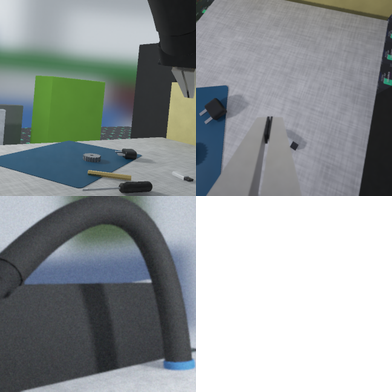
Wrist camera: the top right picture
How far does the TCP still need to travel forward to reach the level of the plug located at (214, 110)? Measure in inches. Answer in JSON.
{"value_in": 5.1}
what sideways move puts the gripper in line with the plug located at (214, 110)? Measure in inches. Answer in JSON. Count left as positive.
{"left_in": 5.1}
